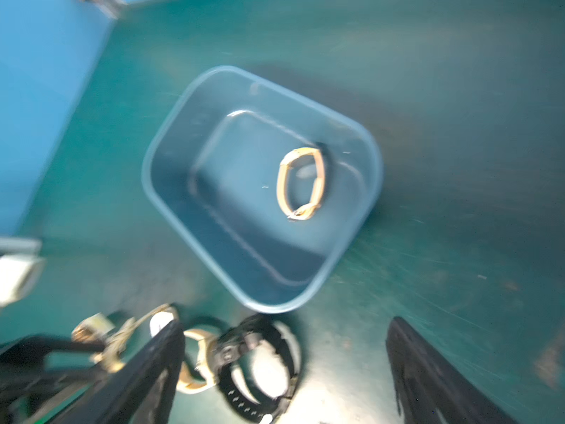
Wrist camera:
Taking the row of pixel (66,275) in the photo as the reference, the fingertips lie below it.
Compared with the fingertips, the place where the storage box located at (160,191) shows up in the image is higher.
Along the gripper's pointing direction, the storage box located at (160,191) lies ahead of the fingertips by 17.7cm.
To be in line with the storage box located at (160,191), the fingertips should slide 13.6cm to the left.
